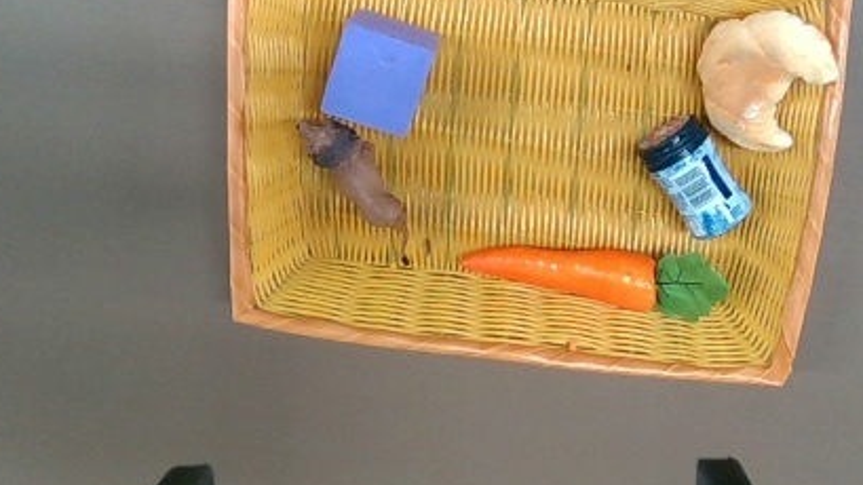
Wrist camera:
Q: If this photo were placed immediately to the right of another photo, would the basket at 572,34 be closer to the join than to this photo's outer edge?
[a] yes
[b] no
A: [b]
Q: Would nudging the camera rightward bring the basket at 572,34 closer to the middle of the view?
[a] yes
[b] no
A: [a]
